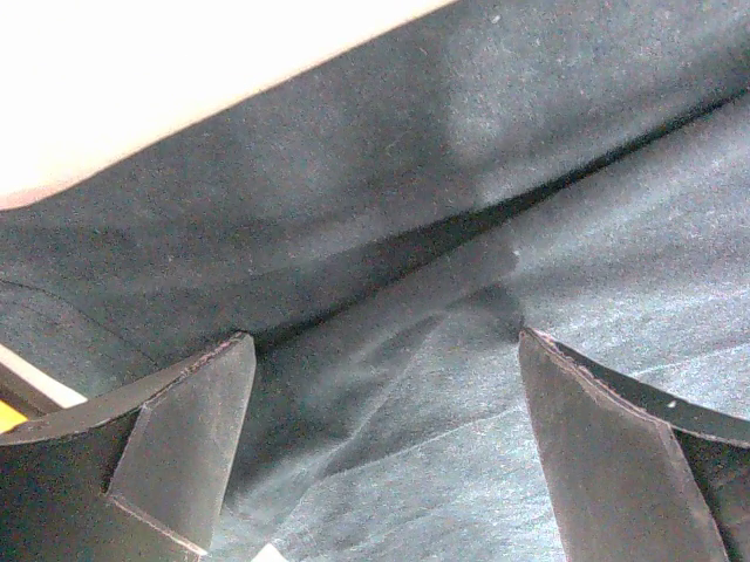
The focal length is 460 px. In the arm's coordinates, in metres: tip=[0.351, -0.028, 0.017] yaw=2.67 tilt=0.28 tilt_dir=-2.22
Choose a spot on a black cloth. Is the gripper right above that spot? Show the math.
Black cloth: at (496, 169)
Spot straight below the gripper: (383, 340)
Gap right in the image ≈ 0.030 m
Gap up in the image ≈ 0.056 m
Image right, in the arm's axes = (cos(yaw), sin(yaw)) = (cos(2.67), sin(2.67)) = (-0.891, 0.454)
Image up, in the arm's axes = (-sin(yaw), cos(yaw)) = (-0.454, -0.891)
Move = gap right · image right + gap up · image up = 0.030 · (-0.891, 0.454) + 0.056 · (-0.454, -0.891) = (-0.052, -0.036) m
Goal = tip + move = (0.351, -0.028) + (-0.052, -0.036) = (0.299, -0.064) m
Distance to move = √((-0.052)² + (-0.036)²) = 0.063 m
Lined up (within 0.02 m)? 0.063 ≥ 0.02, so no
